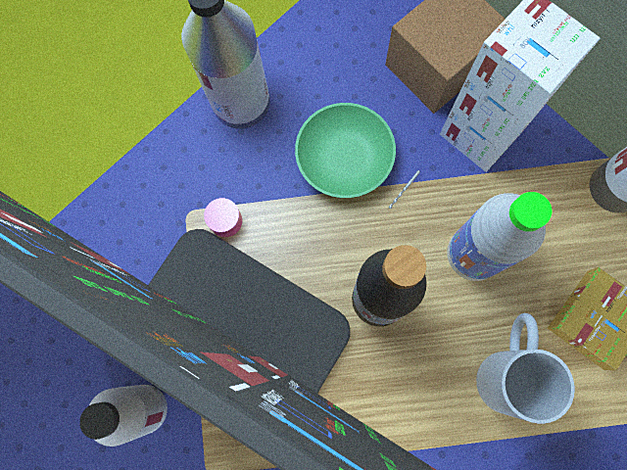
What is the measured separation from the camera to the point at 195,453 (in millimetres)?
621

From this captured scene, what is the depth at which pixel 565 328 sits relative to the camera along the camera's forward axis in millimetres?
610

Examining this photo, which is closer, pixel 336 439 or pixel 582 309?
pixel 336 439

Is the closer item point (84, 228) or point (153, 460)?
point (153, 460)

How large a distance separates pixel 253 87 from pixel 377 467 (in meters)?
0.444

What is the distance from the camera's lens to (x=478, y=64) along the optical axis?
52.0 cm

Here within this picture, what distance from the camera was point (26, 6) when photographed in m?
1.635

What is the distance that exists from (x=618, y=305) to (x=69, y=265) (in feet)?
1.786

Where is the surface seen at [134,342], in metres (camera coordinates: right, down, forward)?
(-0.061, 0.036, 0.200)

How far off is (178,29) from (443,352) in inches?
50.88

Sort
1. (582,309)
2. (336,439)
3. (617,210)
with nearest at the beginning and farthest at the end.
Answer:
(336,439) → (582,309) → (617,210)

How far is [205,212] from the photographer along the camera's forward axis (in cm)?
64.7

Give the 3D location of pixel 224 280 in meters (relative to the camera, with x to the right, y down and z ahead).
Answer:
(-0.097, 0.050, 0.649)

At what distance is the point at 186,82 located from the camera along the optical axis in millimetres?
1574

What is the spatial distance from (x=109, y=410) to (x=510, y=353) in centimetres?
37.1

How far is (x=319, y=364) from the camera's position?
627 millimetres

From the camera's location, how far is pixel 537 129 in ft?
2.253
